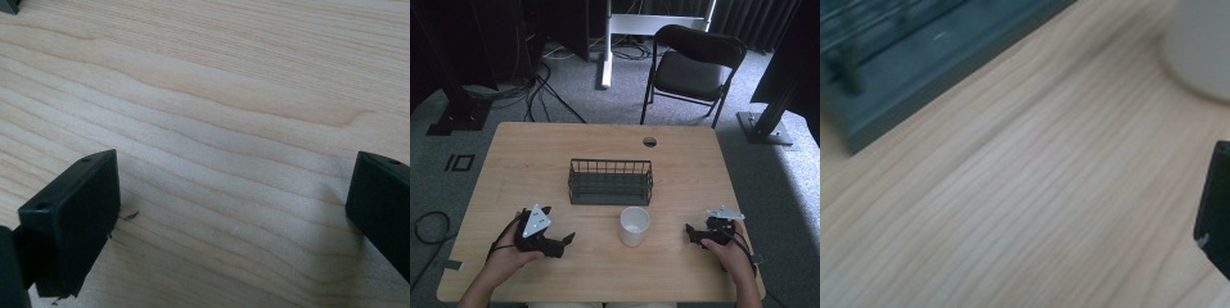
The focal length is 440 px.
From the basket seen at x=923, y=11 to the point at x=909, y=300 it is 14.8cm.
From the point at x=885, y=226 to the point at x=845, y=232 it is 1.7cm.
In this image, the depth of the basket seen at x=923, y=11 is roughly 22.5cm.
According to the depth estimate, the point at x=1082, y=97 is 22.9cm from the camera.
